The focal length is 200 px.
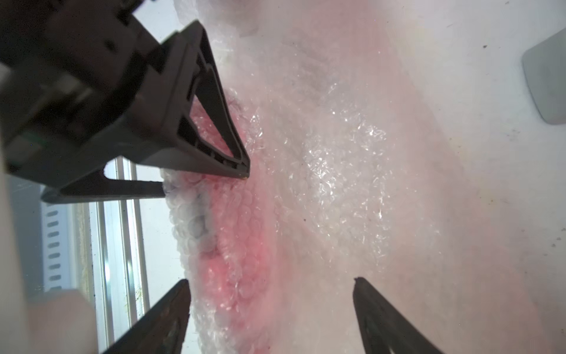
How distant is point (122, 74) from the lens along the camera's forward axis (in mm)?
63

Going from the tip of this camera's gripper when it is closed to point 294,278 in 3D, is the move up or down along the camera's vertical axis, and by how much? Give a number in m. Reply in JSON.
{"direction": "down", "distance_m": 0.028}

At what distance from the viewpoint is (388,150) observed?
15.9cm

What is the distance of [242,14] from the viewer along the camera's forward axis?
198mm

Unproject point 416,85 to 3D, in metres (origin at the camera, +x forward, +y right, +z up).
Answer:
(0.159, 0.113, 0.068)

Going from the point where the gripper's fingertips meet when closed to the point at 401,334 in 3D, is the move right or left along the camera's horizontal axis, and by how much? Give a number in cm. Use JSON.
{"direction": "right", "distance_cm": 3.9}

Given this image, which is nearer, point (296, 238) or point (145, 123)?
point (145, 123)

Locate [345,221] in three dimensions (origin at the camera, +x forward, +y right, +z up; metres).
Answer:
(0.161, 0.057, -0.034)

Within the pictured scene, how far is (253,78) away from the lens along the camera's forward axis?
189 mm

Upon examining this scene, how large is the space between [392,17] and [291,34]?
8.5 centimetres

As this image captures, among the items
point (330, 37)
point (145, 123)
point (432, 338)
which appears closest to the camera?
point (145, 123)

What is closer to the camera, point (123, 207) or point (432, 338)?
point (432, 338)

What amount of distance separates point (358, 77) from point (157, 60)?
6.02 inches

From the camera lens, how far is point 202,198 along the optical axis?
126 millimetres

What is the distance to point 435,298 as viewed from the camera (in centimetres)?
14.4

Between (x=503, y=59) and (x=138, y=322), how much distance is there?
0.27 m

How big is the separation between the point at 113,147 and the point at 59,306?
264 millimetres

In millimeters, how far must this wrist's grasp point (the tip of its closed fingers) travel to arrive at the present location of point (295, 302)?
84

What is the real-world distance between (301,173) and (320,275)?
80mm

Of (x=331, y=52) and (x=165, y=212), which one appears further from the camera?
(x=165, y=212)

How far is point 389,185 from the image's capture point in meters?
0.16

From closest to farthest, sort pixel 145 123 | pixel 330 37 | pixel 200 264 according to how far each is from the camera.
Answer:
pixel 145 123 → pixel 200 264 → pixel 330 37

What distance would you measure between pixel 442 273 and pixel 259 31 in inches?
9.67

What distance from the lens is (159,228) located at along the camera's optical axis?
0.20m

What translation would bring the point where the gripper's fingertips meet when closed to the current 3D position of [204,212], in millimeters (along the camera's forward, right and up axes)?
(30, -46, 29)

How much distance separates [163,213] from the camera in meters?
0.20

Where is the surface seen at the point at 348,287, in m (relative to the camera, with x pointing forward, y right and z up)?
(0.157, 0.058, -0.081)
